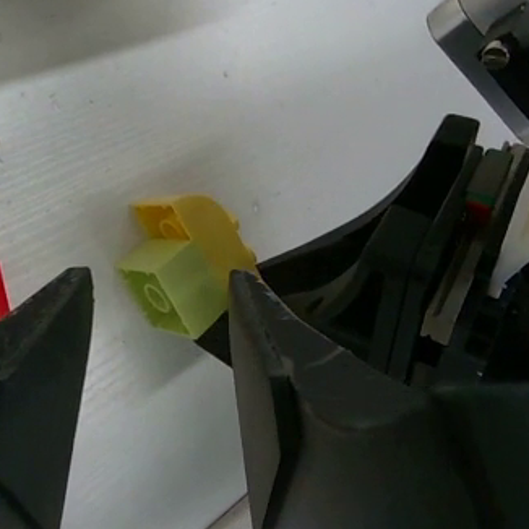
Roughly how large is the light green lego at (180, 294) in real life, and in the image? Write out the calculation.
True span ~ 4.1 cm
Edges: (147, 243), (205, 331)
Apparent span = sqrt((205 - 147)**2 + (331 - 243)**2) = 105 px
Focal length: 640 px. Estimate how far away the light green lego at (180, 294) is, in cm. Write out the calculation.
Depth = focal length * true span / apparent span = 640 * 4.1 / 105 = 25.0 cm
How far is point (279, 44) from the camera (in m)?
0.299
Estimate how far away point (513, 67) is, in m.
0.132
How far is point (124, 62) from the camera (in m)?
0.253
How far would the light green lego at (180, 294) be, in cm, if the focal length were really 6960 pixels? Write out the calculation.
Depth = focal length * true span / apparent span = 6960 * 4.1 / 105 = 271.8 cm
